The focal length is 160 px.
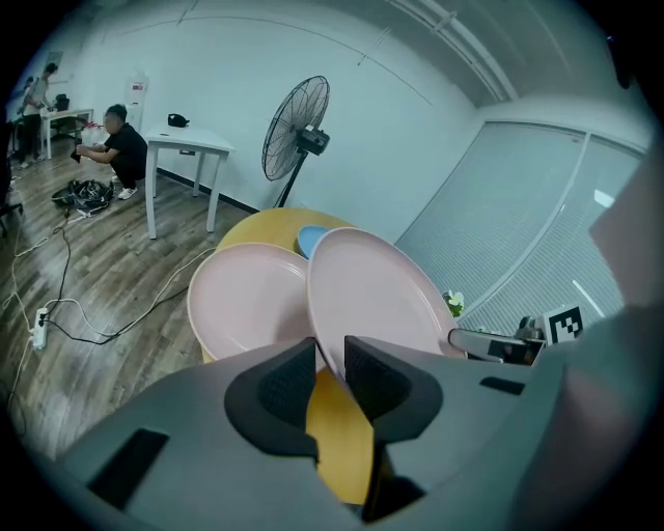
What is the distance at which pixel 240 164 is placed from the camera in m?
1.427

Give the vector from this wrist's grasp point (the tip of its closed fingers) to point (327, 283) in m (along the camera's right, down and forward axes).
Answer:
(-0.011, -0.033, 0.041)

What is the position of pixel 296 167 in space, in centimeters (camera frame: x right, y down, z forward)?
(-24.5, -68.7, 101.0)

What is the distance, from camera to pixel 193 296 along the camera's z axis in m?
0.173

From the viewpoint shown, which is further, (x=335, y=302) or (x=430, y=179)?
(x=430, y=179)

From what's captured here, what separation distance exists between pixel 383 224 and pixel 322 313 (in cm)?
174.6

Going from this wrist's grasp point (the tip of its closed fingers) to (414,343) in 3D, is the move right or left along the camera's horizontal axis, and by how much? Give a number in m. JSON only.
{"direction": "right", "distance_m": 0.100}

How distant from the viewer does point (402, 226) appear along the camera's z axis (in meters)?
1.668

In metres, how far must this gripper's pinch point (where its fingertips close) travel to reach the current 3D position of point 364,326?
0.056

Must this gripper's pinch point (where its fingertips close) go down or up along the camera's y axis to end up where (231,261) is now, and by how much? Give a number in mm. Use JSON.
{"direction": "up", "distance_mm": 55}

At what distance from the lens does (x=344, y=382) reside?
0.327 feet

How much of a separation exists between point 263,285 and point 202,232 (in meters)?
1.405

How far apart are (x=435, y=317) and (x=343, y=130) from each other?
1.743 m

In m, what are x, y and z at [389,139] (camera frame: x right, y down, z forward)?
(0.586, -1.226, 1.259)

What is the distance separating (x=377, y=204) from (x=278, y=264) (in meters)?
1.577

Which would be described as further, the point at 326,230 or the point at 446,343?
the point at 326,230

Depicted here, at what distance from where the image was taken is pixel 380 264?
215 mm

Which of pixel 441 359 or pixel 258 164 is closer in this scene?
pixel 441 359

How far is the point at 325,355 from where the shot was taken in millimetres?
101

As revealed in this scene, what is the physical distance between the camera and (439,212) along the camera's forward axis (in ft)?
4.272

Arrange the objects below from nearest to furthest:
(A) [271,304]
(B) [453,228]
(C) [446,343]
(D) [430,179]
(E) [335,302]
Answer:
(E) [335,302]
(C) [446,343]
(A) [271,304]
(B) [453,228]
(D) [430,179]

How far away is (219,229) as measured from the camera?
1309 mm

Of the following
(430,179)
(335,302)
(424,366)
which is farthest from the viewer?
(430,179)

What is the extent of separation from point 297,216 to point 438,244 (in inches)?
48.66

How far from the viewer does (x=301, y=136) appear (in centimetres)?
84.3

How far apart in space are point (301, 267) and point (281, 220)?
0.237m

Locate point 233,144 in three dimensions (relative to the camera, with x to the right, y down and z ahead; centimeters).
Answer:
(-104.0, -127.8, 128.9)
